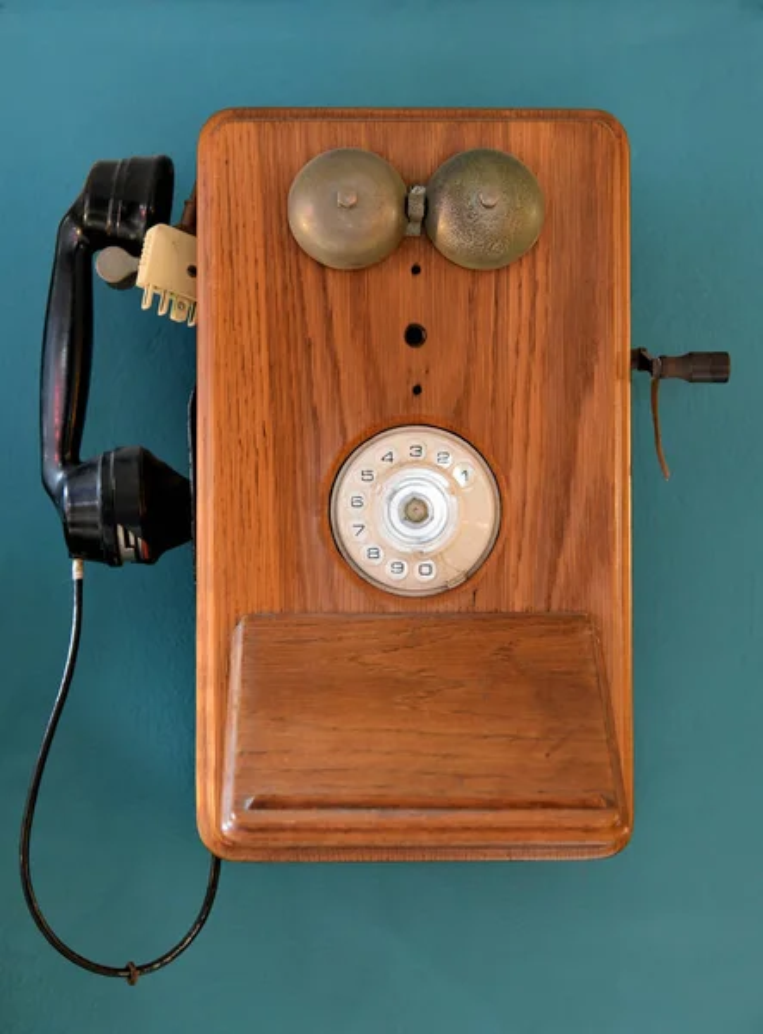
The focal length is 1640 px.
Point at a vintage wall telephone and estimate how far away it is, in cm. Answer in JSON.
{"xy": [379, 474], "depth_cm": 78.4}
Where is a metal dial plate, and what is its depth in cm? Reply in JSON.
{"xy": [415, 510], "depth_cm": 78.5}
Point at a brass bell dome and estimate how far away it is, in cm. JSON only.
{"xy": [348, 209], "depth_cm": 75.4}
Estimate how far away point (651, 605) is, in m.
0.932
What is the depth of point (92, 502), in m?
0.822
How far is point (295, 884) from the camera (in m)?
0.931
